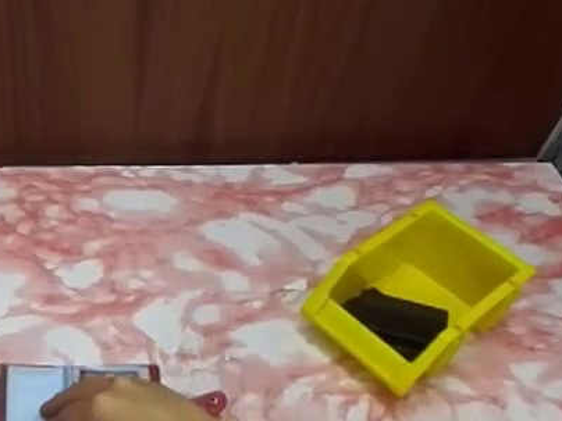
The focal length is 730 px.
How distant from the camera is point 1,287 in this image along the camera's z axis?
69.7 cm

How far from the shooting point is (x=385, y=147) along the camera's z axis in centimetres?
100.9

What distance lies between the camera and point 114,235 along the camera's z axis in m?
0.787

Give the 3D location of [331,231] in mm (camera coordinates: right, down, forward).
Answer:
(54, 24, 869)

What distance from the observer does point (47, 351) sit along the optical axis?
65.2 cm

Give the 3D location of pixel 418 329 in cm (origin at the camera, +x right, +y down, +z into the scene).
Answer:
(13.6, 12.3, 79.8)

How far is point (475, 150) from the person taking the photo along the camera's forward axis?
105.0 cm

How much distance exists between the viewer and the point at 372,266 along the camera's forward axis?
2.660 feet

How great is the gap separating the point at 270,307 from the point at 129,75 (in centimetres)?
30.3

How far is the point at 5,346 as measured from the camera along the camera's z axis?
2.111 ft

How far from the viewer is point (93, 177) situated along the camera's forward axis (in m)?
0.847

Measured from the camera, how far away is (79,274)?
0.733 m

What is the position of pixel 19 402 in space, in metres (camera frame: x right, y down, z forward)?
(-0.224, 0.167, 0.600)
